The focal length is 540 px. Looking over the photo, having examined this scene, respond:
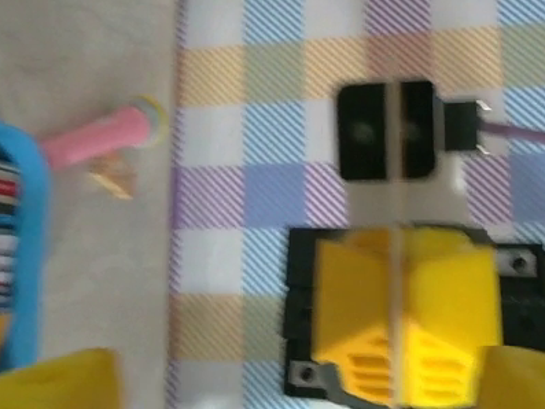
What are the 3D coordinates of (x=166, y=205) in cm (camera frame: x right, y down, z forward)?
(-13.1, 0.0, 67.8)

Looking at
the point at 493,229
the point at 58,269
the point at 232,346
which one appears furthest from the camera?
the point at 232,346

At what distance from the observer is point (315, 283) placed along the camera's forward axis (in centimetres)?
21.1

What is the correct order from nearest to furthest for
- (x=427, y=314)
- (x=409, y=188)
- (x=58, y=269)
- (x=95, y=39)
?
1. (x=427, y=314)
2. (x=409, y=188)
3. (x=58, y=269)
4. (x=95, y=39)

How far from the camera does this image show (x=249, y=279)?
29.12 inches

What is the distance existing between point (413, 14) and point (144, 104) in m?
0.41

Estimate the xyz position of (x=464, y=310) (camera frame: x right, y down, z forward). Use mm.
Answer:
(49, 27, 136)

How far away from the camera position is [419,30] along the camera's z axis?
0.72 metres

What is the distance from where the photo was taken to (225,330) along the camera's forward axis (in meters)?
0.74

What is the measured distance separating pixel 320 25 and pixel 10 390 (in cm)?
73.5

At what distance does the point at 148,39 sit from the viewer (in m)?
0.63

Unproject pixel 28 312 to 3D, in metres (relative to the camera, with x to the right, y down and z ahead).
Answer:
(-0.159, 0.070, 0.360)

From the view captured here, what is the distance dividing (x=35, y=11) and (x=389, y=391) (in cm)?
40.2

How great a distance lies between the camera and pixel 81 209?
0.49 m

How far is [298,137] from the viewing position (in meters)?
0.74

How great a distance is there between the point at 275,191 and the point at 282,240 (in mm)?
68

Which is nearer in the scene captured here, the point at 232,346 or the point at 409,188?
the point at 409,188

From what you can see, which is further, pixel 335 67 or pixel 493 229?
pixel 335 67

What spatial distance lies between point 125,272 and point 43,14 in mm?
268

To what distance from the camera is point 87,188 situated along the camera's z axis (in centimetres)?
50.1

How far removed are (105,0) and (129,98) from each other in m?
0.10

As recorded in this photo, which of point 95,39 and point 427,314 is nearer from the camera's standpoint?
point 427,314

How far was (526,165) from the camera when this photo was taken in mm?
677
